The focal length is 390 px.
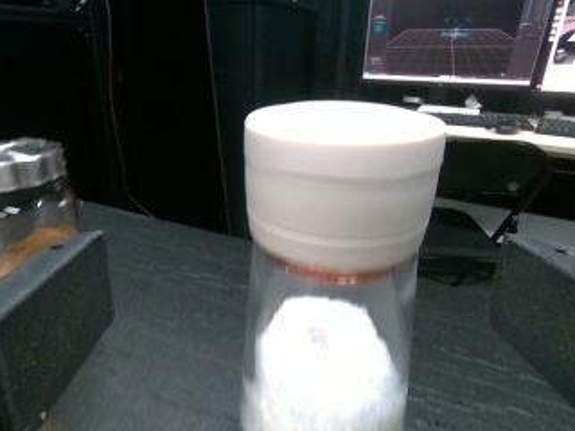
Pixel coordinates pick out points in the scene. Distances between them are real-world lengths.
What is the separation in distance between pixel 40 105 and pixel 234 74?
713 millimetres

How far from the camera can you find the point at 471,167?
1.144 metres

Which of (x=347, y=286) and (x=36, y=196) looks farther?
(x=36, y=196)

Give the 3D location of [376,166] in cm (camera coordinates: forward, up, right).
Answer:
(9.5, 1.2, 2.1)

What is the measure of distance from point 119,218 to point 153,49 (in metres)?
1.166

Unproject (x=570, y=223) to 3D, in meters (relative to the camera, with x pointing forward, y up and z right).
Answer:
(1.469, -0.030, 1.022)

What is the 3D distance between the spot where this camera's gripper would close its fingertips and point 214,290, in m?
0.159

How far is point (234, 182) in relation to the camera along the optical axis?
171.0 cm

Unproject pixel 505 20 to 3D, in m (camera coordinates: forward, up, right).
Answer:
(1.492, 0.723, 0.807)

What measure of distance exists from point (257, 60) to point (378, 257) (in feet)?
5.240

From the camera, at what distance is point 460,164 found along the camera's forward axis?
1136 millimetres

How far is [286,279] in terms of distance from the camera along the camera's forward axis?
0.361ft

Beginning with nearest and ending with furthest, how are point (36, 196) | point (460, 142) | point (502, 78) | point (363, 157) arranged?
point (363, 157), point (36, 196), point (460, 142), point (502, 78)

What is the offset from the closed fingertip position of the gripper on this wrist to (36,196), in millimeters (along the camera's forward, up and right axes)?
(80, 18, -131)

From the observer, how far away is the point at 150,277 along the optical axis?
26.7cm

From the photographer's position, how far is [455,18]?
1.555m

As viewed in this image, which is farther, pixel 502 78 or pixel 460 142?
pixel 502 78

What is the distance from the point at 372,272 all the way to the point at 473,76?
68.52 inches

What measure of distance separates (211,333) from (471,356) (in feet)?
0.471

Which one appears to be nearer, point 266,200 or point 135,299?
point 266,200

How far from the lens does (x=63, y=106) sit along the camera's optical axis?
123.2 cm

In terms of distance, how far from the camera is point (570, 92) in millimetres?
1449

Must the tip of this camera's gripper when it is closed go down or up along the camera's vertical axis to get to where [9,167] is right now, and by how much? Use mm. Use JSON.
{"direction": "up", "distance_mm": 32}

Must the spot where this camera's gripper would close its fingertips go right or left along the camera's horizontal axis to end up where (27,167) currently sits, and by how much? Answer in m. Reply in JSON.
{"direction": "left", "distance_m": 0.133}

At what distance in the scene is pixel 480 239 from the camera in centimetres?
119.6

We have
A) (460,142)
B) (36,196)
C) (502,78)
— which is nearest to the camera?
(36,196)

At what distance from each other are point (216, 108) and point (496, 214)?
1.077m
